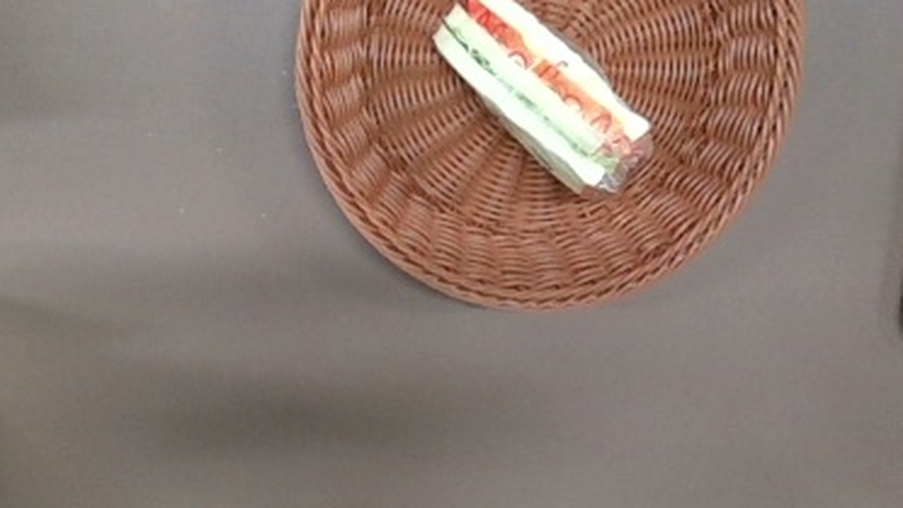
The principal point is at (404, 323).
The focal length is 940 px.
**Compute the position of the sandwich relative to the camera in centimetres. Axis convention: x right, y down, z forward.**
(7.7, -13.0, 51.4)

